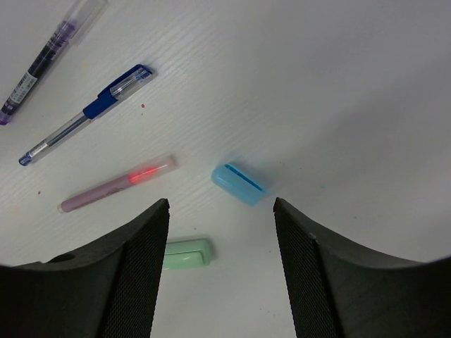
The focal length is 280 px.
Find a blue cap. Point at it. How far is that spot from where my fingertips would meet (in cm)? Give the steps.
Where the fingertips would meet: pixel (220, 208), depth: about 14.9 cm
Blue cap: pixel (229, 177), depth: about 22.0 cm
Ahead = object depth - fingertip depth = 22.0 - 14.9 = 7.1 cm
Right of the fingertips: about 0.6 cm
Down from the fingertips: about -1.4 cm
Total distance = sqrt(ahead^2 + right^2 + down^2) = sqrt(7.1^2 + 0.6^2 + (-1.4)^2) = 7.3 cm
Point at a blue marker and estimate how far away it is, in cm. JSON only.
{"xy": [129, 84], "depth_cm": 21.1}
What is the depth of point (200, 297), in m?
0.266
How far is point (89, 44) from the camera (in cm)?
21.2
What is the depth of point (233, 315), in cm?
26.7
